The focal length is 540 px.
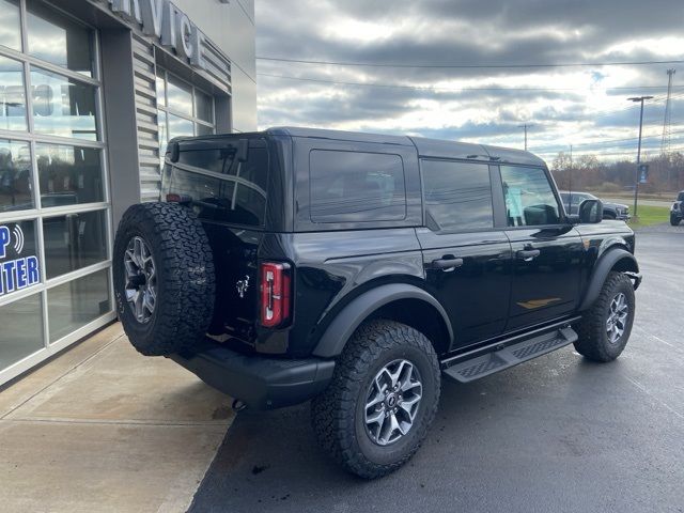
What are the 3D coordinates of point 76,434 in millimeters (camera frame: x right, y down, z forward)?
(-1765, 1183, 3592)

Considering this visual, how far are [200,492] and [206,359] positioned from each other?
0.73m

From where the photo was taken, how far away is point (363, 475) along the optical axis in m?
3.04

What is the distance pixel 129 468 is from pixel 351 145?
7.56 ft

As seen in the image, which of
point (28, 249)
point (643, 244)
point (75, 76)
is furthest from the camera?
point (643, 244)

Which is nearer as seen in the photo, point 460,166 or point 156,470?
point 156,470

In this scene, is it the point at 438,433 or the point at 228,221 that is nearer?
the point at 228,221

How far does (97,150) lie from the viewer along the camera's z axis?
20.2ft

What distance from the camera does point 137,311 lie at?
3.23 metres

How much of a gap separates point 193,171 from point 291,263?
1146 mm

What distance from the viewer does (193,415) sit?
390 cm

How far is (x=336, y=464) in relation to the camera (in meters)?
3.19

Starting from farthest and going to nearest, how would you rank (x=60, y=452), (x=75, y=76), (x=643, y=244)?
1. (x=643, y=244)
2. (x=75, y=76)
3. (x=60, y=452)

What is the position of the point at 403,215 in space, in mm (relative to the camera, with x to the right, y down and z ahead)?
(383, -257, 3371)

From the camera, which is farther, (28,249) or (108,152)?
(108,152)

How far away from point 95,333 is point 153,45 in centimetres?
368

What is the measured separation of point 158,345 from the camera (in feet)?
9.63

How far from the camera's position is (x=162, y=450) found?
3.40 m

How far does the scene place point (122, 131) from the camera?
20.5 ft

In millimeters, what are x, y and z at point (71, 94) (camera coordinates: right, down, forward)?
(-2833, -1693, 5652)

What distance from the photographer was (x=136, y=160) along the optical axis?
6.24m

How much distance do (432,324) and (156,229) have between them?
1.81 meters

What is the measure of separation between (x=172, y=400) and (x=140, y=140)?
352 centimetres
